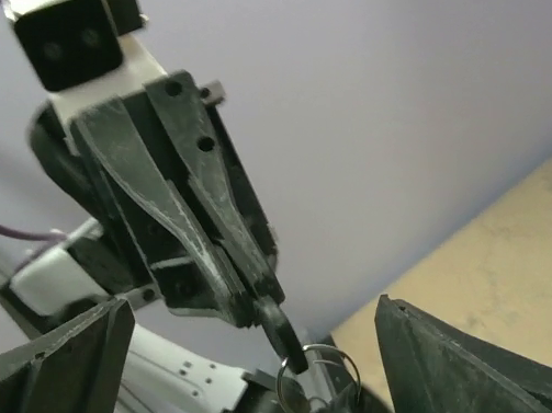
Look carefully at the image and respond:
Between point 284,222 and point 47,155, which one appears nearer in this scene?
point 47,155

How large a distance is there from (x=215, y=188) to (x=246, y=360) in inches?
26.77

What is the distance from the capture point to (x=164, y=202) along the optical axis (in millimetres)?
185

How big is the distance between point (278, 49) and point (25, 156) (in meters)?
0.397

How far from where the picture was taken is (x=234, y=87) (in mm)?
690

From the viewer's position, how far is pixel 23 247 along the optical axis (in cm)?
71.5

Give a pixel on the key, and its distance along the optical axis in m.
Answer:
[278, 329], 0.136 m

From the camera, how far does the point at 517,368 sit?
8.4cm

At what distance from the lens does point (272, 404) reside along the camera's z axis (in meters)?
0.471

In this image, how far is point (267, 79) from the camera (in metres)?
0.694

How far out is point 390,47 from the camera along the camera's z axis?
0.704 metres

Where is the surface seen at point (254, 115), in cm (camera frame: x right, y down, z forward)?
(-3.3, -13.4, 70.3)

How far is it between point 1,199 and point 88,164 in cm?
57.3

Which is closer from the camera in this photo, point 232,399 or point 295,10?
point 232,399

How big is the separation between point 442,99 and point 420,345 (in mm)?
687

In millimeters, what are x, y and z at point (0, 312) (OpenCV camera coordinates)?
(-495, 191, 830)

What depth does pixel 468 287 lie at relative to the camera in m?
0.635

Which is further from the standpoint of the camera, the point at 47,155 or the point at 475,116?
the point at 475,116

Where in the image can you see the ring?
(317, 378)
